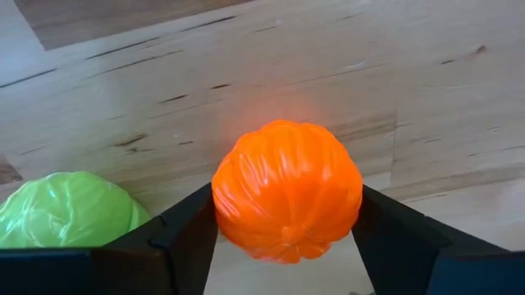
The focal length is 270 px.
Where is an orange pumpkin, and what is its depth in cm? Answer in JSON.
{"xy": [287, 183], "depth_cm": 7.7}
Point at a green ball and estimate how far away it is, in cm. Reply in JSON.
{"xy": [68, 210], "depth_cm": 8.1}
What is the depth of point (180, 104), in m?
0.095
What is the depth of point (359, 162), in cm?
11.5
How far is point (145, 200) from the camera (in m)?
0.119
